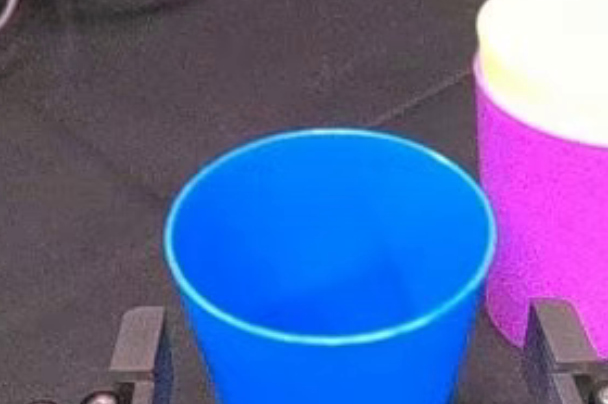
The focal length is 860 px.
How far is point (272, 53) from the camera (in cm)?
39.3
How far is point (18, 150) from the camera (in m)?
0.336
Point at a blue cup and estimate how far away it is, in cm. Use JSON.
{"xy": [331, 248], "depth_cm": 20.6}
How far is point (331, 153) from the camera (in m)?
0.193
